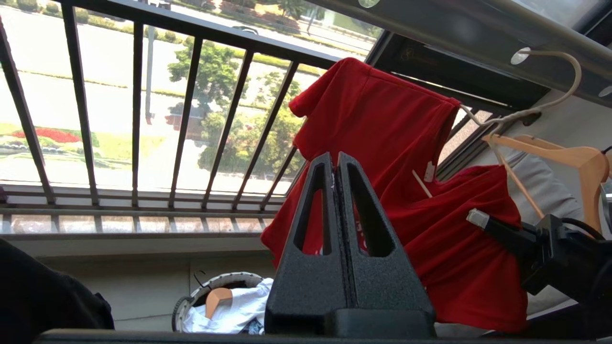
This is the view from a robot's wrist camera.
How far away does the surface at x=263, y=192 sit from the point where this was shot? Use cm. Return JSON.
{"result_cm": 139.8}
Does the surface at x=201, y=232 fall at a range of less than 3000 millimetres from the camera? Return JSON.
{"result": true}
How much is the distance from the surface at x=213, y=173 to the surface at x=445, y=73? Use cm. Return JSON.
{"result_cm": 89.8}
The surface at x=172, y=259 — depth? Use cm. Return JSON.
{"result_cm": 137.7}
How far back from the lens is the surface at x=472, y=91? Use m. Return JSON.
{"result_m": 1.086}
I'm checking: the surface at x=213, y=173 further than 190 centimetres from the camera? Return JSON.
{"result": false}
